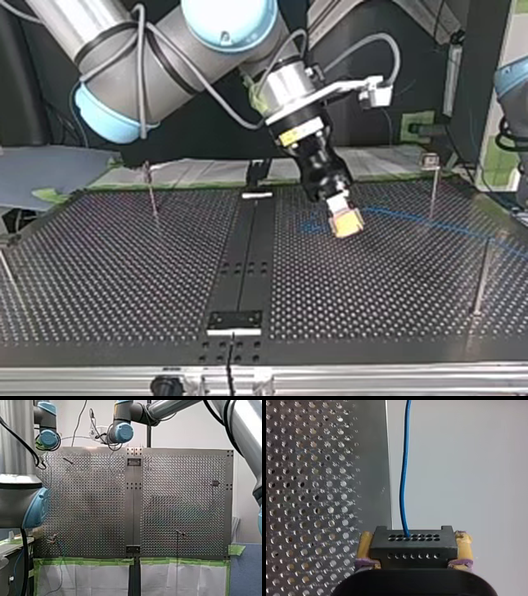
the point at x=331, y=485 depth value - 38.2 centimetres
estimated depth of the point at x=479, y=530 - 41.7 centimetres
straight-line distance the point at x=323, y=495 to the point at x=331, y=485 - 1.9 centimetres
